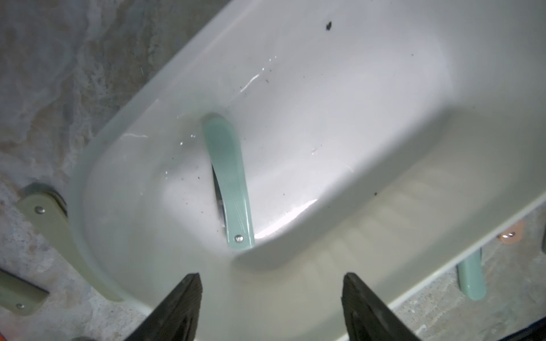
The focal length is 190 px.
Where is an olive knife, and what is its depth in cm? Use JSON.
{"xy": [50, 225], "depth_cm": 14.3}
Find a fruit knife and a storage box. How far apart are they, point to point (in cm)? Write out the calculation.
Fruit knife: at (229, 179), depth ≈ 12.9 cm
Storage box: at (354, 236), depth ≈ 16.8 cm
Difference in the image plane ≈ 11.2 cm
Depth difference = 16.8 − 12.9 = 3.9 cm
Distance = √(difference in the image plane² + depth difference²) = √(11.2² + 3.9²) = 11.9 cm
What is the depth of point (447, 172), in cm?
15.4
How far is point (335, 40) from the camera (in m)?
0.127
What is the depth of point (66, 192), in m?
0.138
